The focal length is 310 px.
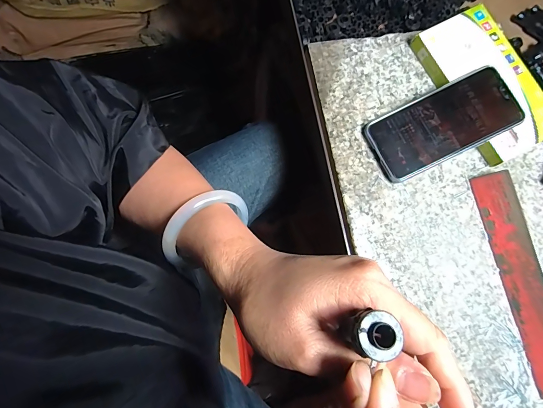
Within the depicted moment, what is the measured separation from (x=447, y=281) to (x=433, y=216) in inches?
2.78

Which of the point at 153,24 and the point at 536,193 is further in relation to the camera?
the point at 153,24

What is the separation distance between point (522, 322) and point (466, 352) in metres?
0.068

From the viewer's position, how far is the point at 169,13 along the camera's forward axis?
1.090m

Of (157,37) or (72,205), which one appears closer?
(72,205)

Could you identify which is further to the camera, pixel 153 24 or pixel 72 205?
pixel 153 24

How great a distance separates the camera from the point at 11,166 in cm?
15.9

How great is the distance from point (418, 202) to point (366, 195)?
59 millimetres

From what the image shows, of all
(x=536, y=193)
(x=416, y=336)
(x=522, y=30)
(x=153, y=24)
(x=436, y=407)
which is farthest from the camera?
(x=153, y=24)

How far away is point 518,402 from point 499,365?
0.121ft

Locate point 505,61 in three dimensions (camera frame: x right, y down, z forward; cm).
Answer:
(27.3, -16.6, 35.7)

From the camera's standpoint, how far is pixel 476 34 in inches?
14.25

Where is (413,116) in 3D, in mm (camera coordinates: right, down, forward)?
(159, -98, 342)

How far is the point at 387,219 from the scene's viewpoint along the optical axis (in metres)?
0.335

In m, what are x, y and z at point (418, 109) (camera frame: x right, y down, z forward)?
(0.164, -0.106, 0.342)

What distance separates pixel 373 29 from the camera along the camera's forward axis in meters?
0.401

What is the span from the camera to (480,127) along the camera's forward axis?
33.2 centimetres

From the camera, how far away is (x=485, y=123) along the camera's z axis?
332mm

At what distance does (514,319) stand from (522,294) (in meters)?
0.029

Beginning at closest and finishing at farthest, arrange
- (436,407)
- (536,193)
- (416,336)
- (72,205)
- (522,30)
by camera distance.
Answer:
(416,336), (72,205), (436,407), (536,193), (522,30)

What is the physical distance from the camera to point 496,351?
316 millimetres

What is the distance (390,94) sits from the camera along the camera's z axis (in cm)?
36.6

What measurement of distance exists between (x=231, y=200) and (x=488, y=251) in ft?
0.962
